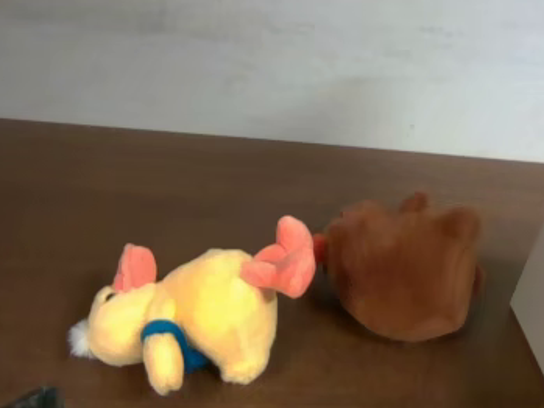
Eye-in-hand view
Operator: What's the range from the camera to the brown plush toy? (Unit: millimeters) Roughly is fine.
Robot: ~328 mm.
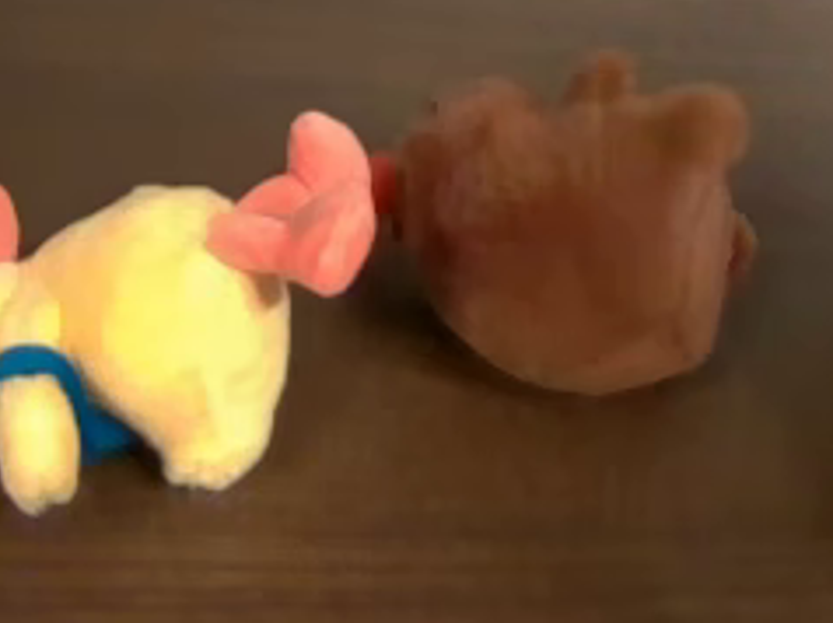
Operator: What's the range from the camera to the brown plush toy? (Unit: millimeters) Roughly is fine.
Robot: ~328 mm.
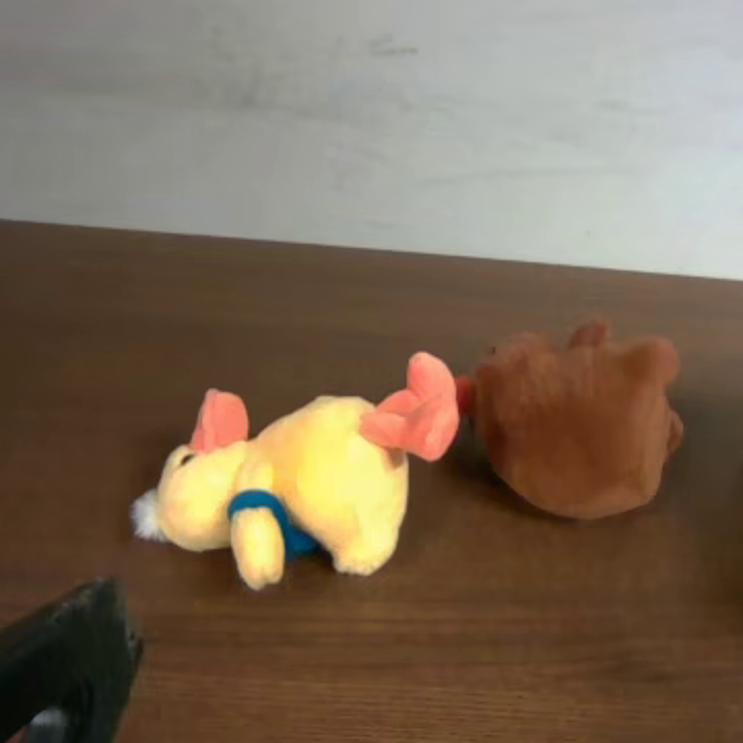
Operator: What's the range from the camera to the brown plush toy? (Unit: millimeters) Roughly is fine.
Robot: ~325 mm.
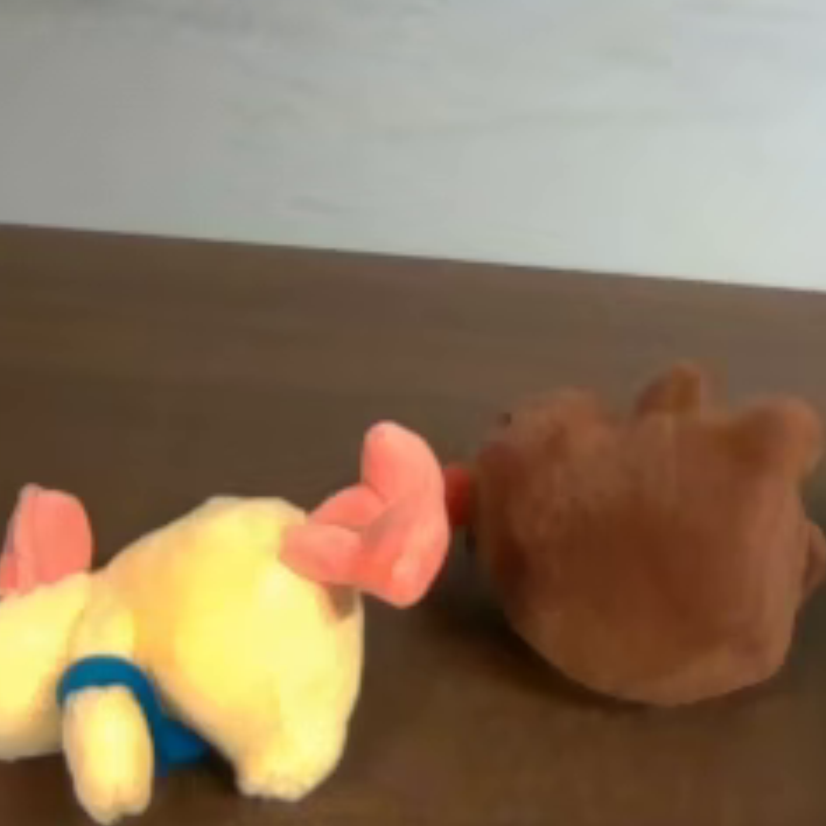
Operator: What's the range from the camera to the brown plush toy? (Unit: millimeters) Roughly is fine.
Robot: ~326 mm.
